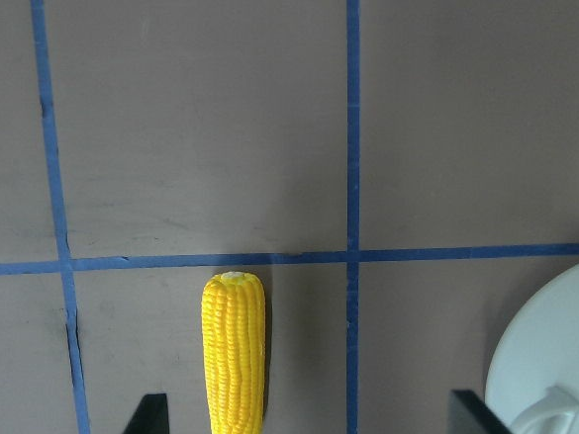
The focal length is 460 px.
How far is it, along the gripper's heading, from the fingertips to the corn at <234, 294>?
0.181 m in the pointing direction.

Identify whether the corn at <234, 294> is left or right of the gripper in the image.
For the corn at <234, 294>, it's left.

